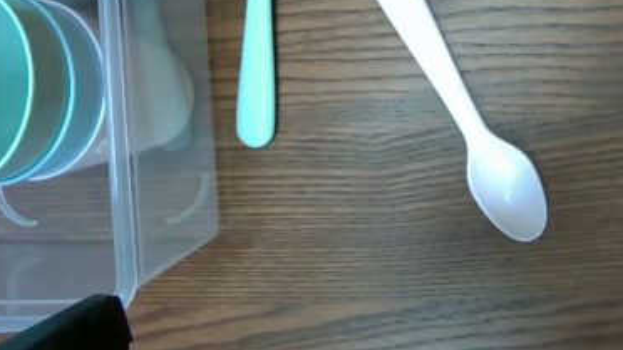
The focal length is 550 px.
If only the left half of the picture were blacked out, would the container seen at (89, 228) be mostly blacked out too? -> yes
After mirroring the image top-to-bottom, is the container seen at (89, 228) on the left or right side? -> left
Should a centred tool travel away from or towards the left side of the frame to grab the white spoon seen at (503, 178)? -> away from
